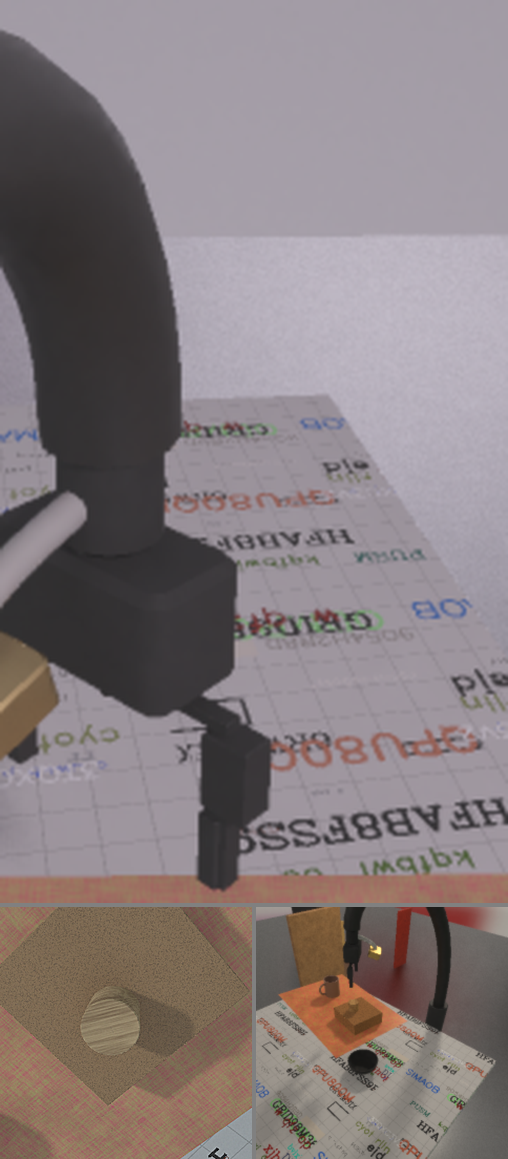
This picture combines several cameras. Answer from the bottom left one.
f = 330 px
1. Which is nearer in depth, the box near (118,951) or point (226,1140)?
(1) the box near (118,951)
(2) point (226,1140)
(1)
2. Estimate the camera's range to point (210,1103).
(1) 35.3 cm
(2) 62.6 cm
(1)
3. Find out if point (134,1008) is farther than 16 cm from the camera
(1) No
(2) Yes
(2)
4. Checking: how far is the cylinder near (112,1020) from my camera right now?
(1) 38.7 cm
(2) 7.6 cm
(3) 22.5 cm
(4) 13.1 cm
(3)
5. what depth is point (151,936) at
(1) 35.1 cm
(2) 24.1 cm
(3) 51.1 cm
(2)
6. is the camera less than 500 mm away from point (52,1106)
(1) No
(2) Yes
(2)
